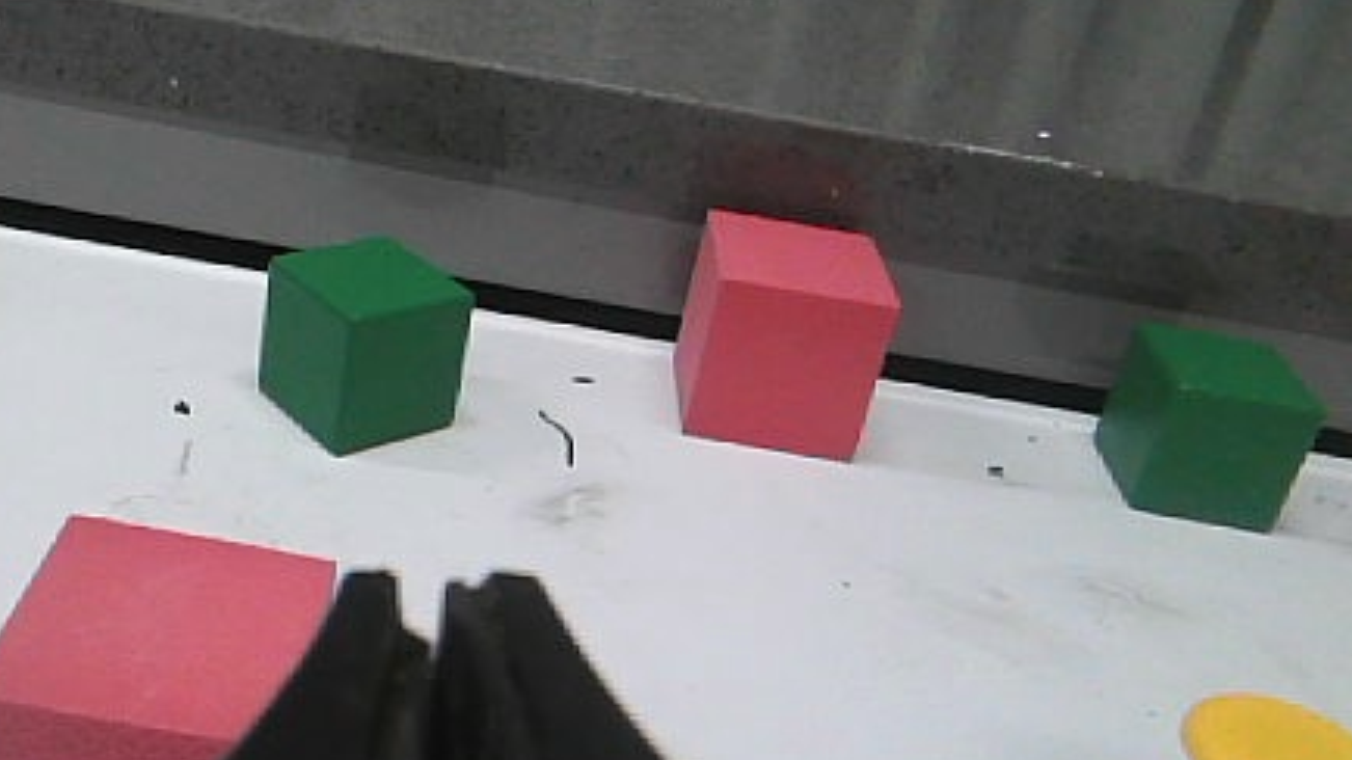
What's the actual width across the green cube at (369, 325)?
Answer: 6 centimeters
please estimate depth for the red block at (147, 646)
Answer: 29 centimeters
